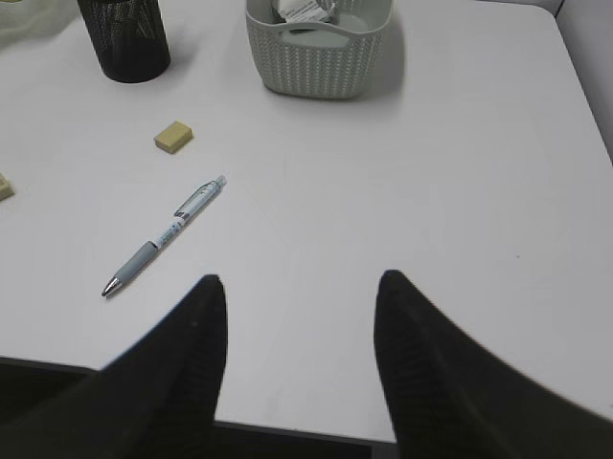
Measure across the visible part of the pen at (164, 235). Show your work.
Actual span ≈ 14.7 cm
Opposite edges: (104, 297), (223, 176)
Span in pixels = √((223 - 104)² + (297 - 176)²) = 170 px
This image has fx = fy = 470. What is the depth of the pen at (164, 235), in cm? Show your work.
Depth = focal length · actual span / span in pixels = 470 · 14.7 / 170 = 40.6 cm
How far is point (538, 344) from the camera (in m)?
0.36
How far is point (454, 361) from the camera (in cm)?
7.9
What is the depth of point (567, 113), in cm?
51.3
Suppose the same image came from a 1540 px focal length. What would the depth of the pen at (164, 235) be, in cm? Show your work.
Depth = focal length · actual span / span in pixels = 1540 · 14.7 / 170 = 133.2 cm
